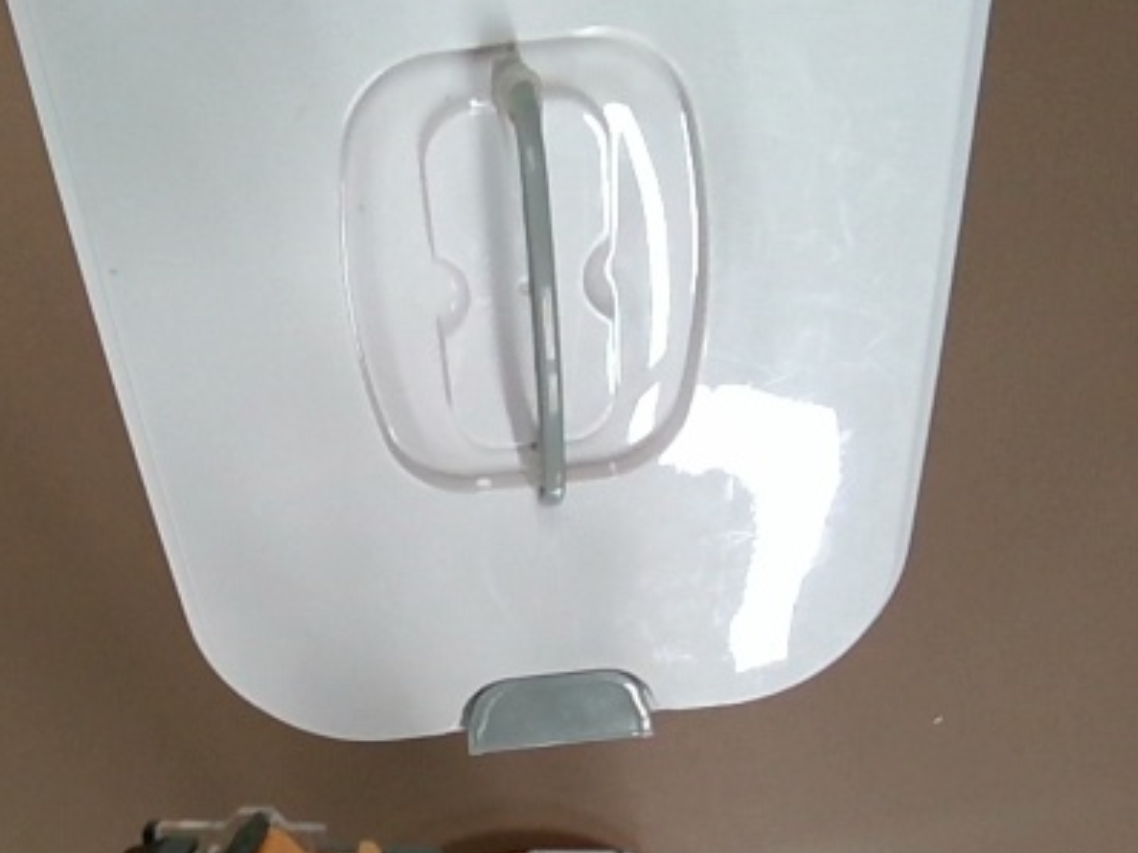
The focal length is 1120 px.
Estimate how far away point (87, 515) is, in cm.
51.0
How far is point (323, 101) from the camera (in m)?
0.275
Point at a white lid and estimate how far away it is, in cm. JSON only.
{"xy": [268, 41], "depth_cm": 26.7}
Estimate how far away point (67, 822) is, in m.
0.613
